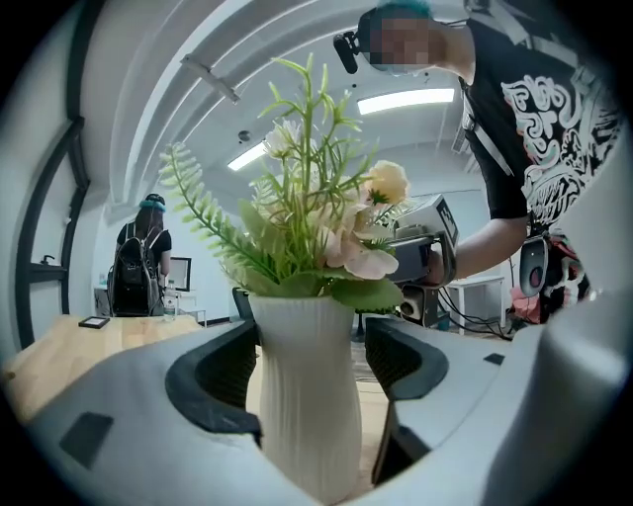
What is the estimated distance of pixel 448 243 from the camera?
0.126m

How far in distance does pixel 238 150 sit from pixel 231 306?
3491 millimetres

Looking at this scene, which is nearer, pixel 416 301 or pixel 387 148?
pixel 416 301

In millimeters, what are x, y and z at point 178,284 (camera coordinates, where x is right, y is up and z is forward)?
(-1883, -470, 1602)

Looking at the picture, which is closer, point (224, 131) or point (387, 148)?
point (224, 131)

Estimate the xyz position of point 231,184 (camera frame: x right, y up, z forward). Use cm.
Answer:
(-221.3, 175.8, 347.8)

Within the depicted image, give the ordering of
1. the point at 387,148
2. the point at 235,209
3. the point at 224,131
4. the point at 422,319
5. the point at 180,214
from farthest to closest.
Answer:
the point at 235,209
the point at 387,148
the point at 180,214
the point at 224,131
the point at 422,319

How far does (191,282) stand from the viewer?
2.423m

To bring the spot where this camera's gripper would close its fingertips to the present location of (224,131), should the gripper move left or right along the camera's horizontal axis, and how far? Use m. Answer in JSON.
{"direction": "left", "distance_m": 1.623}

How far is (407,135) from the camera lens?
2255mm

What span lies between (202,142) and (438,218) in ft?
11.756

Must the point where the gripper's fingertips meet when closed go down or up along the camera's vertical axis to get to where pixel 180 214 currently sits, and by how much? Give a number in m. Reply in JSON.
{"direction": "up", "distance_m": 0.754}

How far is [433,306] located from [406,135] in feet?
11.821

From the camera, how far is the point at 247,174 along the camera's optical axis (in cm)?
328.3

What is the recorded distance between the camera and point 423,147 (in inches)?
98.15

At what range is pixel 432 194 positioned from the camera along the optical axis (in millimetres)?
2461

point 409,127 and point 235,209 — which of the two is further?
point 235,209

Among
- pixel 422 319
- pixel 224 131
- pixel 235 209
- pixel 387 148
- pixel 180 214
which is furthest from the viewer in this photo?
pixel 235 209

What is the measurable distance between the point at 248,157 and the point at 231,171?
1.353 metres

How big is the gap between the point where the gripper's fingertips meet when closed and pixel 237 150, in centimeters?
352.9

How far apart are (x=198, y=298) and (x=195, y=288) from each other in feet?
0.767

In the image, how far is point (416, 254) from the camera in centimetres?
13.4

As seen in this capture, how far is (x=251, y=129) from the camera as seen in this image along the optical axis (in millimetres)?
2087

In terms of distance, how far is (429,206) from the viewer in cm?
14.0

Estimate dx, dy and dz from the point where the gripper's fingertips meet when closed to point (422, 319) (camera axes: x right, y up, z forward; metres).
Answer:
(0.113, -0.025, 0.027)

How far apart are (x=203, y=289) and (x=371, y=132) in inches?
181.31

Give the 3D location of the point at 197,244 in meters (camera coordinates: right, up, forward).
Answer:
(-2.448, 0.116, 2.626)
